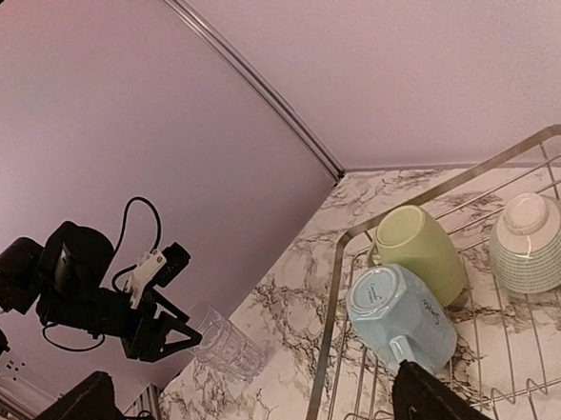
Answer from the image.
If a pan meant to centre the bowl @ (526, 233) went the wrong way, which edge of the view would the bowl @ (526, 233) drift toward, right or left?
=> right
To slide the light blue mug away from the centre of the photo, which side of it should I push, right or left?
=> left
